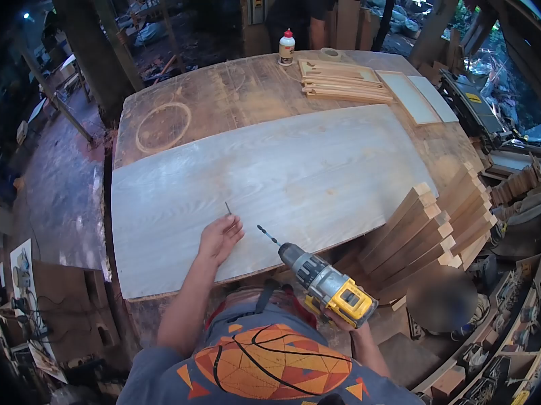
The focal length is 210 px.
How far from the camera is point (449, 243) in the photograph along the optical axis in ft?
1.303

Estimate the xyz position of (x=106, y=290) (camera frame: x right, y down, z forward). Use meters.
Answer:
(-1.367, 0.738, 1.210)

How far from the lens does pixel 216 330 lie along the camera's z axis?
472 millimetres

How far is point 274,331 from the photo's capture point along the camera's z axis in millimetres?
339

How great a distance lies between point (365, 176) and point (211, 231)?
0.521 meters

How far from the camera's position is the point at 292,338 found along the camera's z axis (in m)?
0.309

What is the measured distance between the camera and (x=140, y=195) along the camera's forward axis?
1.983ft

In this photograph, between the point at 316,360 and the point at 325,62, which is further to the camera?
the point at 325,62

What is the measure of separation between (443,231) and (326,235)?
1.135ft

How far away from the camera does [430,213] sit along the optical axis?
1.367 ft

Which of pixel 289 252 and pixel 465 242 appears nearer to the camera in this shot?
pixel 289 252

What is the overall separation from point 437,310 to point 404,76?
165.4cm

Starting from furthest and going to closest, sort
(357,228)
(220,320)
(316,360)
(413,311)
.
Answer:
(413,311) > (357,228) > (220,320) > (316,360)

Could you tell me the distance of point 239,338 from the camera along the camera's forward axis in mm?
319

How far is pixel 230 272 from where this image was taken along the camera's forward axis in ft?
1.806

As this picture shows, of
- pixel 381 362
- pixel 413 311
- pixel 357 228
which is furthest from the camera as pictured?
pixel 413 311

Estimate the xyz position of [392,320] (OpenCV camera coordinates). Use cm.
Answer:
(92.7, 91.7, 120.7)

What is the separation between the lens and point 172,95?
79.3cm

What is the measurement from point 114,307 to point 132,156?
4.489ft

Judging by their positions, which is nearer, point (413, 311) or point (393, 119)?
point (393, 119)

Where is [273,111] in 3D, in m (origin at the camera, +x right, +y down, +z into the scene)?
(0.008, -0.349, 0.744)

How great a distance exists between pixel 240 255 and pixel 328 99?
690mm

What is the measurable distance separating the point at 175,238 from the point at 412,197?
679 mm
